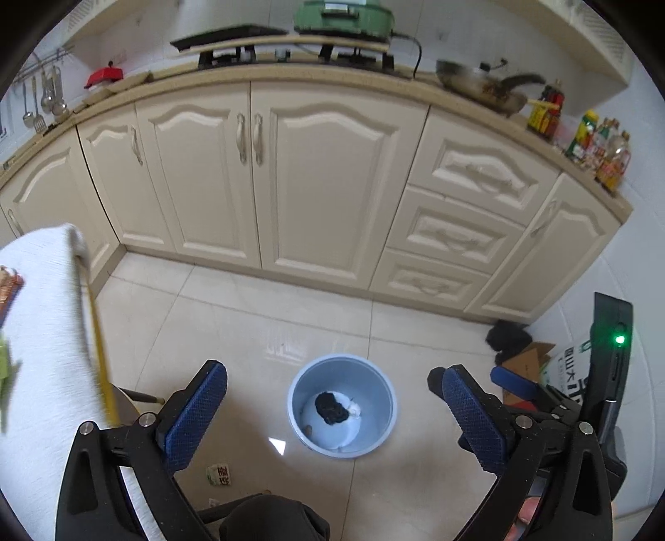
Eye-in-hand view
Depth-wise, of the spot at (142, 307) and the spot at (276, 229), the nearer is the spot at (276, 229).
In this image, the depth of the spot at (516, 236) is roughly 613 mm.
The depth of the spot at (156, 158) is 593 mm.
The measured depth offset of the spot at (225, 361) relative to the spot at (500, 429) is 810 mm.
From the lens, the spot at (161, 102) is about 447 mm away.
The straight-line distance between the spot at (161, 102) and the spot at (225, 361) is 862 mm.
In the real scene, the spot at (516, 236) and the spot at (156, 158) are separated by 1083 mm, point to point.
